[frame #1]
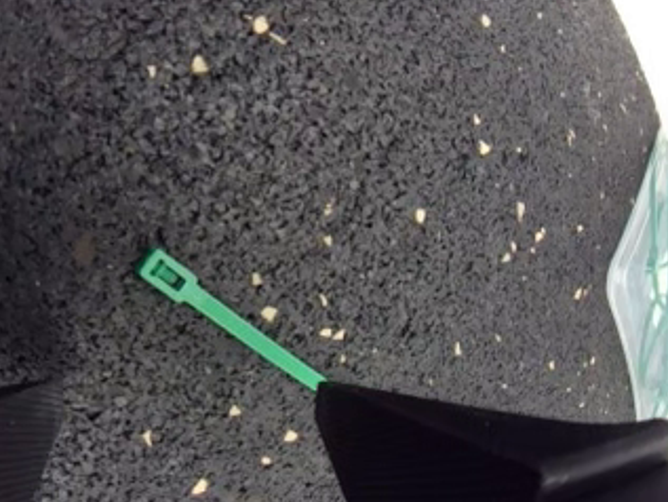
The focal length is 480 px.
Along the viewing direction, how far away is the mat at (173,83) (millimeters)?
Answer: That's 112mm.
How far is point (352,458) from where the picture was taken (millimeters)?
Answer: Somewhere near 89mm.
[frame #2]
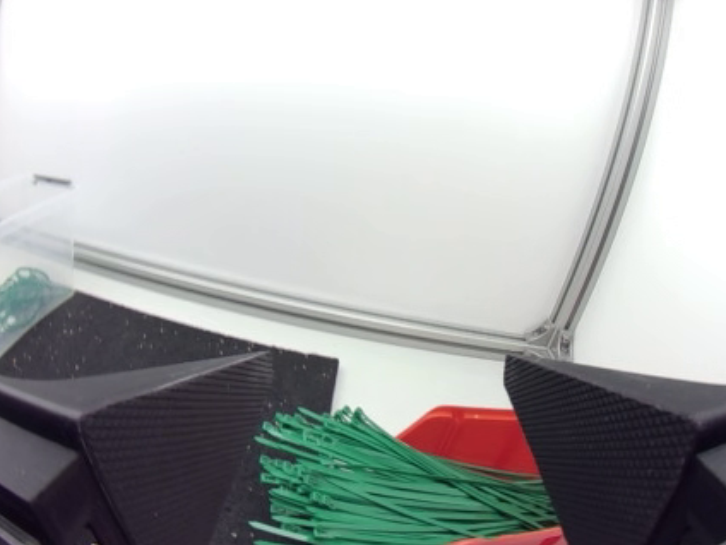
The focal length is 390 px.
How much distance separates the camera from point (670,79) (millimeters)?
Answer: The depth is 387mm.
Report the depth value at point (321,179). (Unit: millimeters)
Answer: Somewhere near 573mm.
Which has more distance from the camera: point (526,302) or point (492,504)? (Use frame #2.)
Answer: Point (526,302) is deeper.
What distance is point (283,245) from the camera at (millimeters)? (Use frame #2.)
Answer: 622mm from the camera.
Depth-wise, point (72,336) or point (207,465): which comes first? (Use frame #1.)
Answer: Point (72,336) is closer.
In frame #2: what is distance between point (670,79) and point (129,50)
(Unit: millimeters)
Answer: Just about 861mm.
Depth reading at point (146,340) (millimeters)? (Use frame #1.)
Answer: That's 117mm.
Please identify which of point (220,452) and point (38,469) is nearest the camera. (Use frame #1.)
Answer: Closer: point (38,469)
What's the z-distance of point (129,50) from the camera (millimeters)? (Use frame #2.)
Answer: About 490mm from the camera.
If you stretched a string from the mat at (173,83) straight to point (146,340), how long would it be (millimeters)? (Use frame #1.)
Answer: I'd say 68mm.
